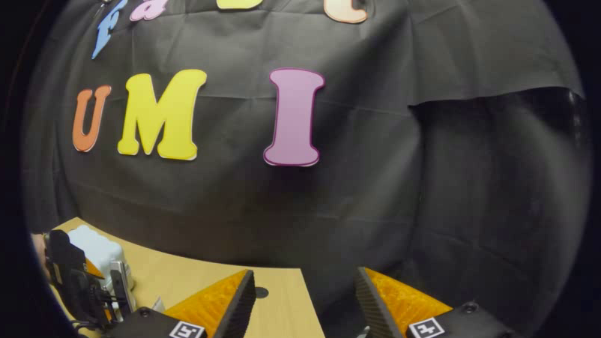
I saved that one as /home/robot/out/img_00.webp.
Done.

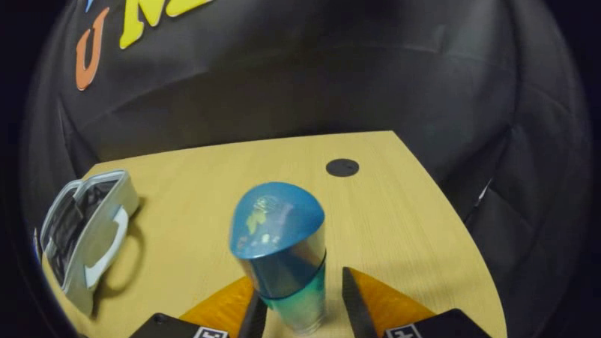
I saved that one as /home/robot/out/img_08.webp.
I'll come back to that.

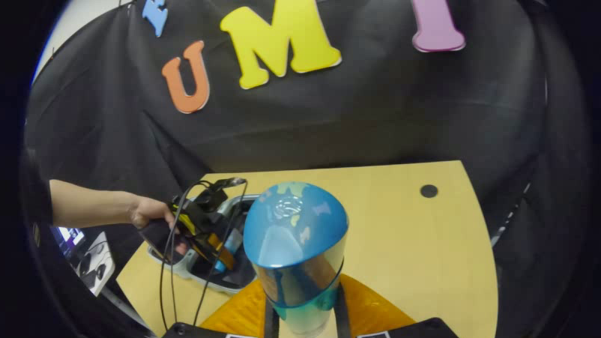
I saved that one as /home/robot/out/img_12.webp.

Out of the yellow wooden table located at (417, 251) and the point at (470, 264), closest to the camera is the point at (470, 264).
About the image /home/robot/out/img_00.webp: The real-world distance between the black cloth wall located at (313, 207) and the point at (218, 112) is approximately 42 cm.
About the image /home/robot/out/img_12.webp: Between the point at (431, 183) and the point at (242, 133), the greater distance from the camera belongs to the point at (242, 133).
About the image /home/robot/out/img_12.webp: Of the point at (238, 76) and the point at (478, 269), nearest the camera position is the point at (478, 269).
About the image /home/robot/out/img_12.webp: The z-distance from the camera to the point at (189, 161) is 113 cm.
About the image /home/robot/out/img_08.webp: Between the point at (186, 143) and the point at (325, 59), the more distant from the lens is the point at (186, 143).
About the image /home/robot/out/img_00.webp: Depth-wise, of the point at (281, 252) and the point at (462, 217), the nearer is the point at (462, 217).
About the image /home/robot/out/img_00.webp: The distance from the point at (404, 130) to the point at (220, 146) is 58 cm.
